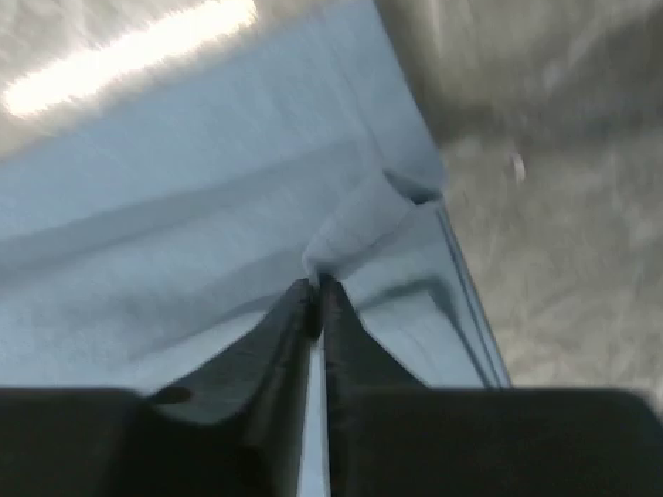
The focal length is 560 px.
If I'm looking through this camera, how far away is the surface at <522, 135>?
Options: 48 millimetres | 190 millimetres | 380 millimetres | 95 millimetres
190 millimetres

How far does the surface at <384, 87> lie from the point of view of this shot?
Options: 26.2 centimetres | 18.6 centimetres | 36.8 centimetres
18.6 centimetres

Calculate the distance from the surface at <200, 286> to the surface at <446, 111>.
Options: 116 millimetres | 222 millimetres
116 millimetres

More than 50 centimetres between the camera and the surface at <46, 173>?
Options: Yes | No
No

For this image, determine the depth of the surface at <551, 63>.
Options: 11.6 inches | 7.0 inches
7.0 inches

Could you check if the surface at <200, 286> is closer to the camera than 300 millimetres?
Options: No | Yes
Yes

